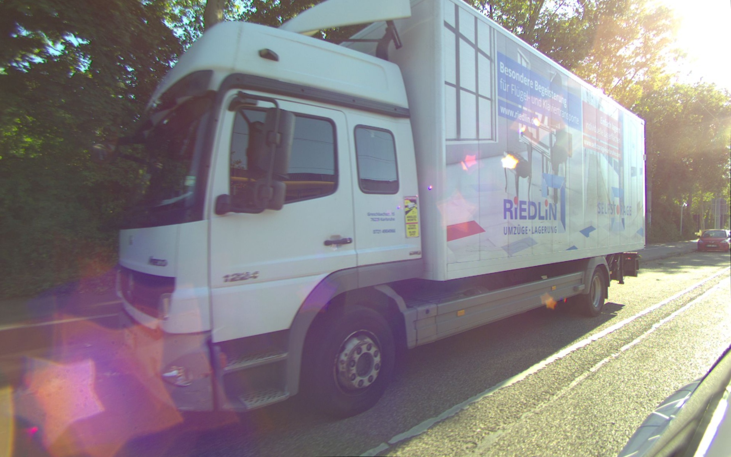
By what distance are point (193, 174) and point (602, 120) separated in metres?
6.73

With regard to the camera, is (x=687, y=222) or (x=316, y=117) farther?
(x=687, y=222)

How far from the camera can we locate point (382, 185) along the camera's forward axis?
3291mm

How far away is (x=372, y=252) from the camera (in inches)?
124

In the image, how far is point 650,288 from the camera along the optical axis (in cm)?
935

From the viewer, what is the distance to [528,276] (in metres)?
6.46

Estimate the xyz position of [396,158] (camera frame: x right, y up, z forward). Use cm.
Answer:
(31, 56, 335)

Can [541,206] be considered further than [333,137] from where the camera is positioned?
Yes

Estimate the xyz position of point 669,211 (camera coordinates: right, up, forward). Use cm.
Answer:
(3284, 129, 4012)

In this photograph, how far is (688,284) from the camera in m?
9.85

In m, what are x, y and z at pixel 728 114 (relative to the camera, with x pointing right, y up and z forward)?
(34.44, 9.84, 35.39)

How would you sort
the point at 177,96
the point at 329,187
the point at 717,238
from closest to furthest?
the point at 177,96 → the point at 329,187 → the point at 717,238

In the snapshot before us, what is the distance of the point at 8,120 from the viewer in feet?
20.8

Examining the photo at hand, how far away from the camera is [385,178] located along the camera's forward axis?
10.8 feet

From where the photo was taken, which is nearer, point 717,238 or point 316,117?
point 316,117

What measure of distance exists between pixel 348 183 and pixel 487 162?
1.80m

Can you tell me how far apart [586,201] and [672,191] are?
36.4m

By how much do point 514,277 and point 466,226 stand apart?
2798mm

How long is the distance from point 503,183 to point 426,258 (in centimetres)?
136

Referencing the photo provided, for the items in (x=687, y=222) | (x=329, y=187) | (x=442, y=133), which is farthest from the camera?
(x=687, y=222)

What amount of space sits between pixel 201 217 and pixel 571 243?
204 inches

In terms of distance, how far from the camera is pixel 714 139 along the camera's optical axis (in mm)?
37547

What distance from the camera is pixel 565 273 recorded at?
18.5 ft
